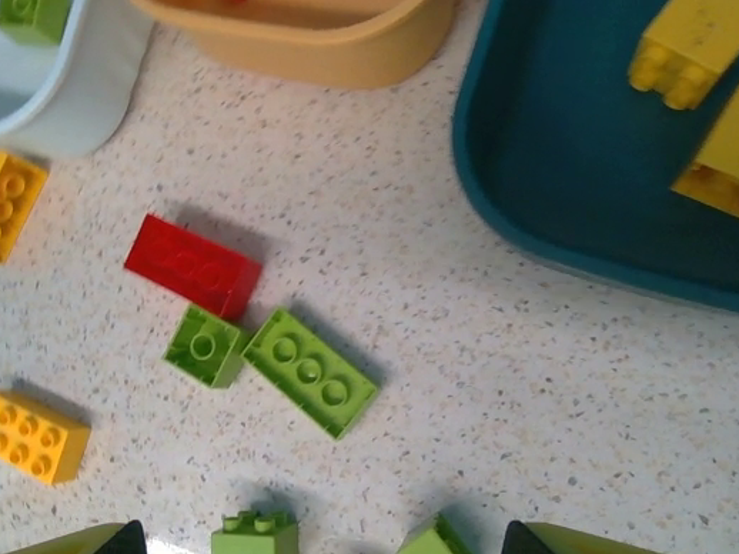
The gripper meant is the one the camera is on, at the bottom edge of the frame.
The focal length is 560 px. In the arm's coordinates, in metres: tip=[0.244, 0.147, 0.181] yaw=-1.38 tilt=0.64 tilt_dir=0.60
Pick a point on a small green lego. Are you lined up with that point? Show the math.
Small green lego: pixel (257, 547)
Where the gripper would land if lowered straight down: (428, 459)
Error right in the image ≈ -0.072 m
Error up in the image ≈ -0.037 m
Image right, in the arm's axes = (cos(yaw), sin(yaw)) = (cos(-1.38), sin(-1.38)) = (0.190, -0.982)
Image up, in the arm's axes = (-sin(yaw), cos(yaw)) = (0.982, 0.190)
Move = error right × image right + error up × image up = -0.072 × (0.190, -0.982) + (-0.037) × (0.982, 0.190) = (-0.050, 0.064) m
New position = tip + move = (0.244, 0.147) + (-0.050, 0.064) = (0.194, 0.211) m
Distance to move = √((-0.050)² + 0.064²) = 0.081 m
Lined up (within 0.02 m)? 0.081 ≥ 0.02, so no
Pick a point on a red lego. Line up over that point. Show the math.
Red lego: pixel (177, 259)
Where the gripper would land if lowered straight down: (428, 459)
Error right in the image ≈ -0.119 m
Error up in the image ≈ 0.098 m
Image right, in the arm's axes = (cos(yaw), sin(yaw)) = (cos(-1.38), sin(-1.38)) = (0.190, -0.982)
Image up, in the arm's axes = (-sin(yaw), cos(yaw)) = (0.982, 0.190)
Move = error right × image right + error up × image up = -0.119 × (0.190, -0.982) + 0.098 × (0.982, 0.190) = (0.074, 0.135) m
New position = tip + move = (0.244, 0.147) + (0.074, 0.135) = (0.318, 0.282) m
Distance to move = √(0.074² + 0.135²) = 0.154 m
Lined up already (within 0.02 m)? 0.154 ≥ 0.02, so no
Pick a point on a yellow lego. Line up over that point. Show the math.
Yellow lego: pixel (3, 186)
Where the gripper would land if lowered straight down: (428, 459)
Error right in the image ≈ -0.232 m
Error up in the image ≈ 0.151 m
Image right, in the arm's axes = (cos(yaw), sin(yaw)) = (cos(-1.38), sin(-1.38)) = (0.190, -0.982)
Image up, in the arm's axes = (-sin(yaw), cos(yaw)) = (0.982, 0.190)
Move = error right × image right + error up × image up = -0.232 × (0.190, -0.982) + 0.151 × (0.982, 0.190) = (0.104, 0.257) m
New position = tip + move = (0.244, 0.147) + (0.104, 0.257) = (0.348, 0.404) m
Distance to move = √(0.104² + 0.257²) = 0.277 m
Lined up already (within 0.02 m)? 0.277 ≥ 0.02, so no
